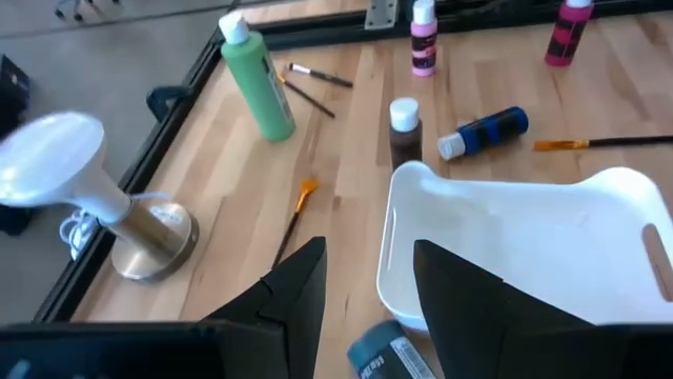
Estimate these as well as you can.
<question>State the up/down offset of the teal bottle seen at (244, 47) from the gripper's pointing line in the gripper frame. Measure in centimetres.</question>
<answer>Up by 7.7 centimetres.</answer>
<question>Distance between end-effector fingertips and the dark bottle seen at (405, 122) (centimetres)?</question>
<answer>23.6 centimetres.</answer>
<question>By how much should the gripper move forward to bring its tips level with the white tray seen at (552, 235) (centimetres)?</question>
<answer>18.6 centimetres.</answer>
<question>How far is the teal bottle seen at (244, 47) beyond where the jaws currently end, along the gripper axis (centimetres)?</question>
<answer>30.6 centimetres.</answer>
<question>In order to align with the teal bottle seen at (244, 47), should the arm translate left or right?</question>
<answer>Left.</answer>
